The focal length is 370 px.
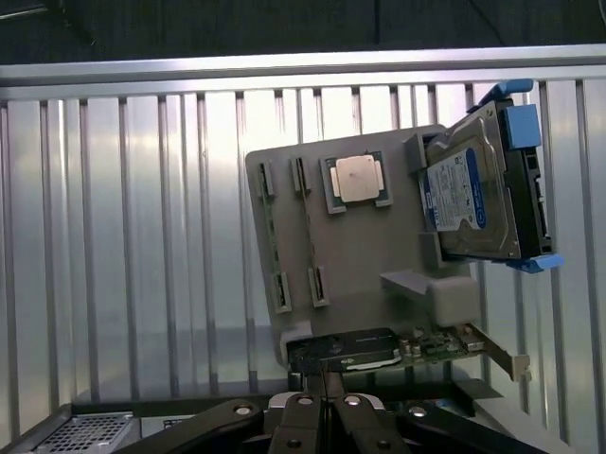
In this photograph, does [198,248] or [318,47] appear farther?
[318,47]

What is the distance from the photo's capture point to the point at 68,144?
372 millimetres

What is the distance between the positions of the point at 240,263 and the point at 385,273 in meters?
0.145

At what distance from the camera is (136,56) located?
1.228 meters

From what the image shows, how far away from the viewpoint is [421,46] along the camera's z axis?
1279mm

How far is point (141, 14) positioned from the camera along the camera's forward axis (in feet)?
4.057

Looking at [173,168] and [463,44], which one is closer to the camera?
[173,168]

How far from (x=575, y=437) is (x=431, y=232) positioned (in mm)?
266

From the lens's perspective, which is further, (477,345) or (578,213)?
(578,213)

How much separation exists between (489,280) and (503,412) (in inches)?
5.20

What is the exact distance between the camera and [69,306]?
1.204 ft

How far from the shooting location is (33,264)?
1.201 ft

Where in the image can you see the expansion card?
(379,349)

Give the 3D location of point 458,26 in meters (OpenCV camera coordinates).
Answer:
(0.547, -0.716, 1.290)

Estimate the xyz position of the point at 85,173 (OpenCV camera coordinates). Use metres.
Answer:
(-0.218, -0.058, 0.372)

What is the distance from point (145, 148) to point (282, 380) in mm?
272

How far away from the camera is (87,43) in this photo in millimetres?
1223

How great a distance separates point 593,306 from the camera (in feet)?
1.273
